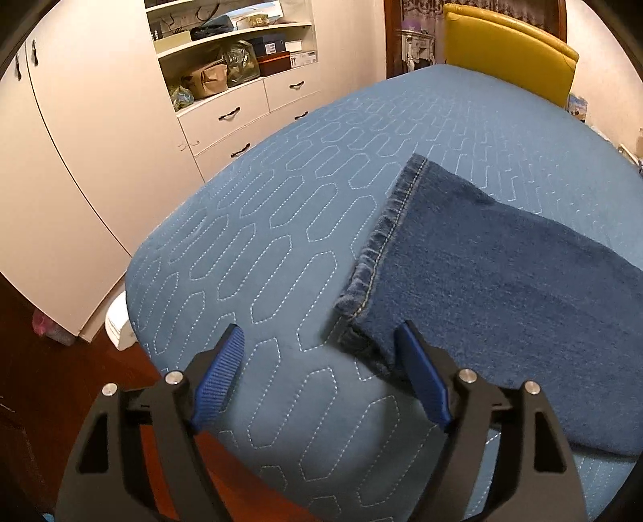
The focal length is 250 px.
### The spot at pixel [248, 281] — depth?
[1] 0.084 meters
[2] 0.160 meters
2

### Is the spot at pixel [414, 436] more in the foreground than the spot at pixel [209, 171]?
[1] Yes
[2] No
1

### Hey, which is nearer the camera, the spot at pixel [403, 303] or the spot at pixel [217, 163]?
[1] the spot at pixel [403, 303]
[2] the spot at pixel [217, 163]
1

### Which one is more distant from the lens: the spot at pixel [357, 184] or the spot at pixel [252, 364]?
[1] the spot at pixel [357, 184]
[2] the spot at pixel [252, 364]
1

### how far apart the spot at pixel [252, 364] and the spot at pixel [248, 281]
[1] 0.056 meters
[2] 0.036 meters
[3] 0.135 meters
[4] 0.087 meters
1

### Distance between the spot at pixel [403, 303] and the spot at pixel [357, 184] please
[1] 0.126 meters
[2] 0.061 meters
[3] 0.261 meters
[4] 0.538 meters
1

